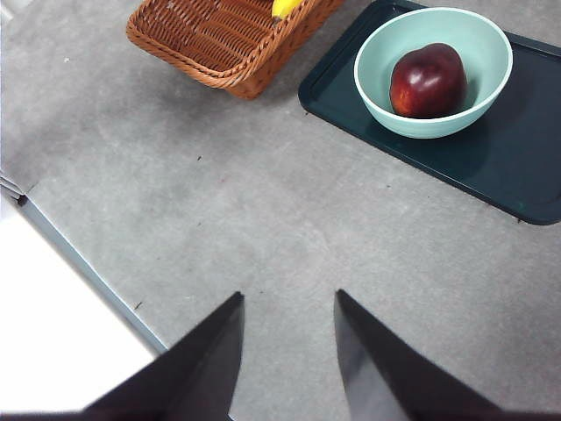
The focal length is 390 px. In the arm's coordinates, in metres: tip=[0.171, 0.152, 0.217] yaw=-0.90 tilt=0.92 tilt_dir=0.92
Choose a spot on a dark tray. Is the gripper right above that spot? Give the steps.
Dark tray: at (517, 180)
Spot straight below the gripper: (368, 377)
Error right in the image ≈ 0.131 m
Error up in the image ≈ 0.142 m
Image right, in the arm's axes = (cos(yaw), sin(yaw)) = (cos(-0.90), sin(-0.90)) = (0.622, -0.783)
Image up, in the arm's axes = (-sin(yaw), cos(yaw)) = (0.783, 0.622)
Move = error right × image right + error up × image up = 0.131 × (0.622, -0.783) + 0.142 × (0.783, 0.622) = (0.193, -0.014) m
Target = tip + move = (0.171, 0.152) + (0.193, -0.014) = (0.364, 0.138) m
Length of the move = √(0.193² + (-0.014)²) = 0.194 m
Lined up (within 0.02 m)? 0.194 ≥ 0.02, so no
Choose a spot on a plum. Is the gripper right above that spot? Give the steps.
Plum: at (429, 81)
Spot straight below the gripper: (368, 377)
Error right in the image ≈ 0.074 m
Error up in the image ≈ 0.207 m
Image right, in the arm's axes = (cos(yaw), sin(yaw)) = (cos(-0.90), sin(-0.90)) = (0.622, -0.783)
Image up, in the arm's axes = (-sin(yaw), cos(yaw)) = (0.783, 0.622)
Move = error right × image right + error up × image up = 0.074 × (0.622, -0.783) + 0.207 × (0.783, 0.622) = (0.208, 0.071) m
Target = tip + move = (0.171, 0.152) + (0.208, 0.071) = (0.379, 0.223) m
Length of the move = √(0.208² + 0.071²) = 0.220 m
Lined up (within 0.02 m)? 0.220 ≥ 0.02, so no
